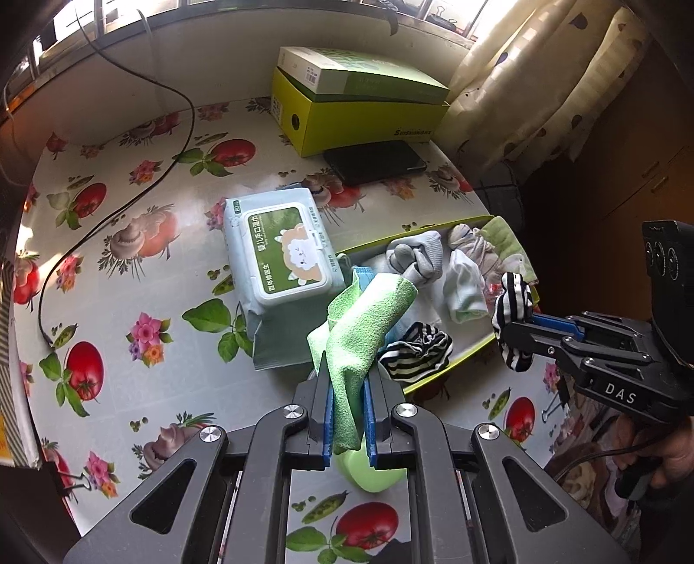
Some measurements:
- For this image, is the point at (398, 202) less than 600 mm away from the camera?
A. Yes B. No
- A
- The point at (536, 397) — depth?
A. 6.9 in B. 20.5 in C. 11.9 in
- C
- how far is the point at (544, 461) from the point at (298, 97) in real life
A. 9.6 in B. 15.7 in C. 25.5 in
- C
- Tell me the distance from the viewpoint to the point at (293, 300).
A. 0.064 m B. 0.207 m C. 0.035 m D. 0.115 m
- B
